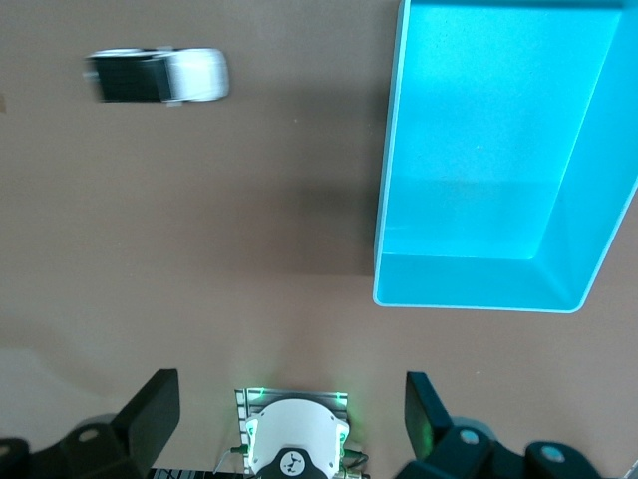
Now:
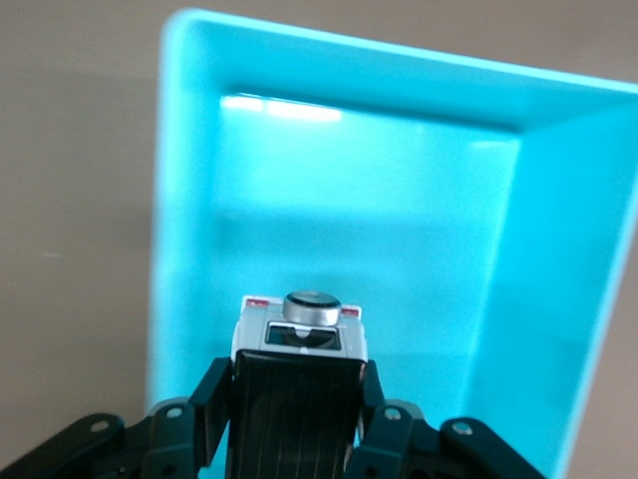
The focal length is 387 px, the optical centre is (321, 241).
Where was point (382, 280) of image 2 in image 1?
[502, 131]
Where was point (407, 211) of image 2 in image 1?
[525, 80]
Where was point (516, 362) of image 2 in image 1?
[592, 180]
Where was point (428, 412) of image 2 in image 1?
[523, 220]
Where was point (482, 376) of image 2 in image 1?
[566, 194]
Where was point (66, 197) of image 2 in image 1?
[305, 85]
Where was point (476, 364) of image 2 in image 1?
[561, 187]
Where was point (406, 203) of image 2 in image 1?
[525, 74]
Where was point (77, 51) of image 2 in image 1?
out of view
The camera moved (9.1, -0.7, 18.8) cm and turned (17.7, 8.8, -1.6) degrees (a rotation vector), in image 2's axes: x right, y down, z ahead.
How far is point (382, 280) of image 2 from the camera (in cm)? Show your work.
Same point in image 1: (502, 131)
Lens distortion: small
Without the rotation = (502, 131) rotated by (-17.7, -8.8, 1.6) degrees = (430, 260)
Shift in x = 430 - 382 = 48 px
Pixels from centre = 430 - 321 = 109 px
Depth = (focal length · move right - pixels from centre · move ahead) / shift = (387 · 9.1 - 109 · 18.8) / 48 = (3521.7 - 2049.2) / 48 = 1472.5 / 48 = 30.7 cm
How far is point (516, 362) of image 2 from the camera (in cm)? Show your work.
Same point in image 1: (592, 180)
Lens distortion: small
Without the rotation = (592, 180) rotated by (-17.7, -8.8, 1.6) degrees = (512, 307)
Shift in y = 307 - 362 = -55 px
Pixels from centre = 307 - 241 = 66 px
Depth = (focal length · move down - pixels from centre · move ahead) / shift = (387 · (-0.7) - 66 · 18.8) / (-55) = (-270.9 - 1240.8) / (-55) = -1511.7 / (-55) = 27.5 cm
